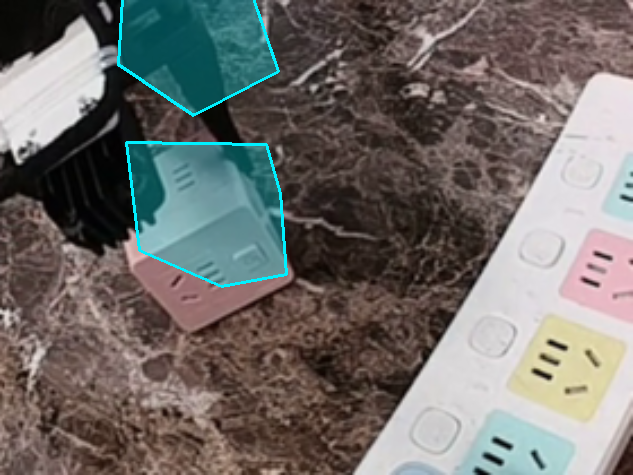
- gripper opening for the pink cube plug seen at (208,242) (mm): 63
